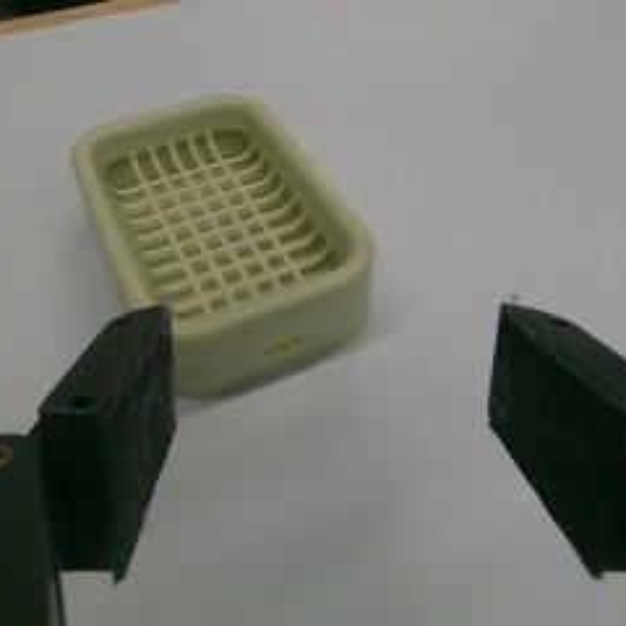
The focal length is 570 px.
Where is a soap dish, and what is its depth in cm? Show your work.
Pixel: (238, 243)
Endpoints: (118, 278), (332, 188)
Size in the image = √((332 - 118)² + (278 - 188)²) = 232 px
Physical size ≈ 8.4 cm
Depth = focal length · physical size / size in the image = 570 · 8.4 / 232 = 20.6 cm
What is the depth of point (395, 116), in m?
0.29
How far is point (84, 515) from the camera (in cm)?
7.2
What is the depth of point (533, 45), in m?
0.34
